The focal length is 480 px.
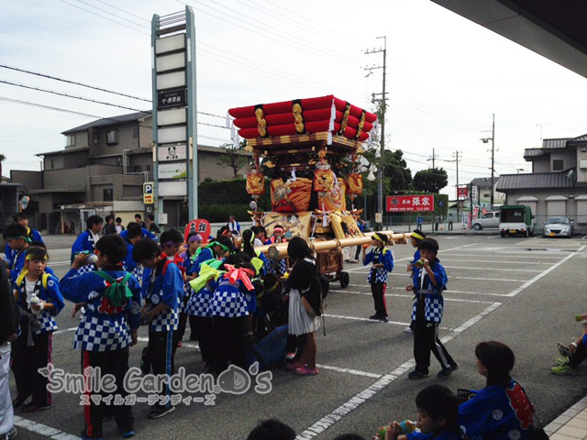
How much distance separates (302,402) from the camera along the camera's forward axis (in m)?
4.73

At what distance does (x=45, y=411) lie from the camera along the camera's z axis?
457 centimetres

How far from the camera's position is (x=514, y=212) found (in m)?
33.5

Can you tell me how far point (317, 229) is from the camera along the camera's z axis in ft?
35.6

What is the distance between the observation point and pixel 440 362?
5.48 m

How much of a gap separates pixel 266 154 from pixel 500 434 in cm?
951

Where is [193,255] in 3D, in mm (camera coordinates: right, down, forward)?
(-1505, 529, 7156)

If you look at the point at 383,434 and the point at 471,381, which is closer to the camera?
the point at 383,434

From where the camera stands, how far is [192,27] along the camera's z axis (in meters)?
12.4

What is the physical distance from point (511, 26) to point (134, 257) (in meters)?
3.79

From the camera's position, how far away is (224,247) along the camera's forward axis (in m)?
6.21

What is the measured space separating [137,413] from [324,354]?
2.65m

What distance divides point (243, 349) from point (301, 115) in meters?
6.23

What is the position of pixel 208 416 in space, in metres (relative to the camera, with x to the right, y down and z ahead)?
(-0.79, 1.83, 4.44)

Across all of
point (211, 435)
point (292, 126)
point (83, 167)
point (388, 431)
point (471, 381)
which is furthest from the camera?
point (83, 167)

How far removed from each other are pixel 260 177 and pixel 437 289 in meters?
6.86

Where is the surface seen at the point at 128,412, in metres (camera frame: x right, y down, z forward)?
(-1.41, 1.65, 4.09)

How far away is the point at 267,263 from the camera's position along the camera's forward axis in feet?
24.4

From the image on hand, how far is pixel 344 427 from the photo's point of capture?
13.6 ft

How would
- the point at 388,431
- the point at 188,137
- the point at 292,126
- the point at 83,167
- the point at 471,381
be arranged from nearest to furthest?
the point at 388,431
the point at 471,381
the point at 292,126
the point at 188,137
the point at 83,167

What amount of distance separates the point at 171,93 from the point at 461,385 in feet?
35.1

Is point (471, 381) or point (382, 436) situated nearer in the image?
point (382, 436)

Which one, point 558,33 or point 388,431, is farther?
point 558,33
